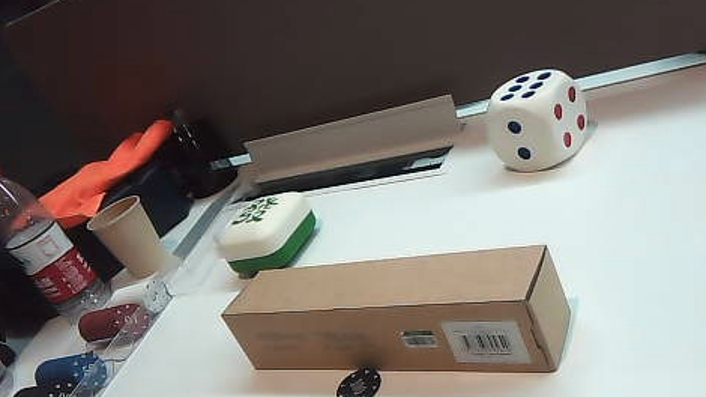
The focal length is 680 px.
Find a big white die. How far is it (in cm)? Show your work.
Pixel: (538, 119)
Opposite edges: (488, 137), (586, 104)
Span in pixels = sqrt((586 - 488)^2 + (137 - 104)^2) = 103 px
Actual span: about 11.0 cm
Distance = focal length * actual span / span in pixels = 680 * 11.0 / 103 = 72.6 cm
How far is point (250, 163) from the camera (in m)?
1.148
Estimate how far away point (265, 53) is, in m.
0.970
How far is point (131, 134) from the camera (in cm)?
118.0
